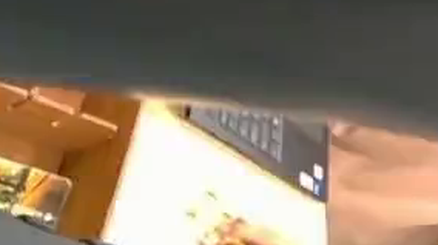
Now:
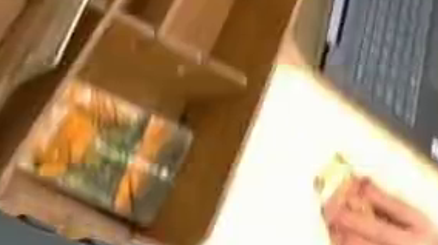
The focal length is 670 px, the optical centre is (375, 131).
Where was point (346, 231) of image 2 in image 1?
out of view
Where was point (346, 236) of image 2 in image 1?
out of view
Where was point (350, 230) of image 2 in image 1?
out of view
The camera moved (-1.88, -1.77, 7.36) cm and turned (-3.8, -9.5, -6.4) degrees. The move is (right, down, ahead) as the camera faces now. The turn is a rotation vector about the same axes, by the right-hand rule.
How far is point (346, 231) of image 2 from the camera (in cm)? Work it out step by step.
Same point in image 1: out of view, so can't triangulate
Depth ≈ 62.6 cm
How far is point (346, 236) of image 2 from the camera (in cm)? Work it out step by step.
Same point in image 1: out of view, so can't triangulate
Depth ≈ 62.7 cm
